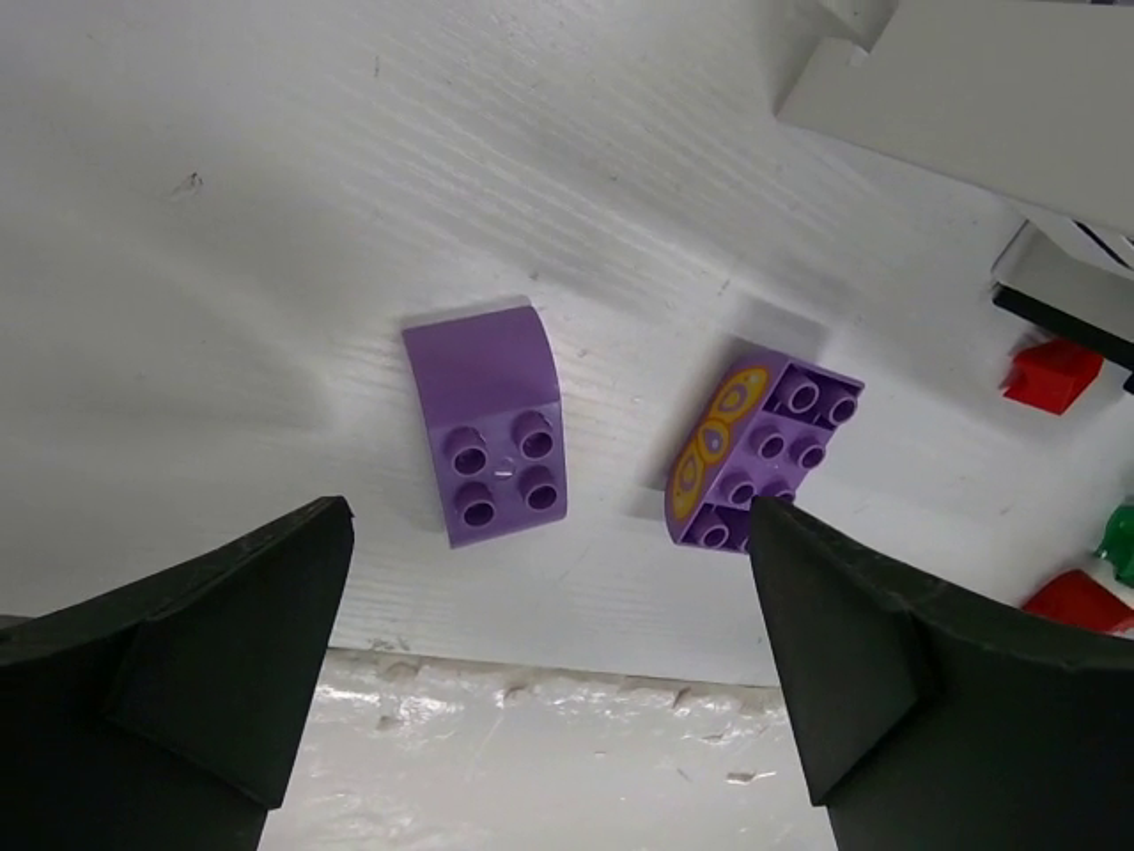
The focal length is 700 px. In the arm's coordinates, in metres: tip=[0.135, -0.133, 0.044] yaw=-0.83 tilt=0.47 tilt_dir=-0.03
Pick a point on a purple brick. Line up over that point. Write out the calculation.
Purple brick: pixel (486, 380)
Going straight down, the gripper lands at: (520, 464)
Error right in the image ~ -0.005 m
Error up in the image ~ 0.021 m
Image right, in the arm's axes = (cos(yaw), sin(yaw)) = (cos(-0.83), sin(-0.83)) = (0.675, -0.738)
Image up, in the arm's axes = (-sin(yaw), cos(yaw)) = (0.738, 0.675)
Move = error right * image right + error up * image up = -0.005 * (0.675, -0.738) + 0.021 * (0.738, 0.675) = (0.012, 0.018) m
Target = tip + move = (0.135, -0.133) + (0.012, 0.018) = (0.147, -0.115) m
Distance to move = sqrt(0.012**2 + 0.018**2) = 0.022 m
Lined up before the move (within 0.02 m)? 0.022 >= 0.02, so no
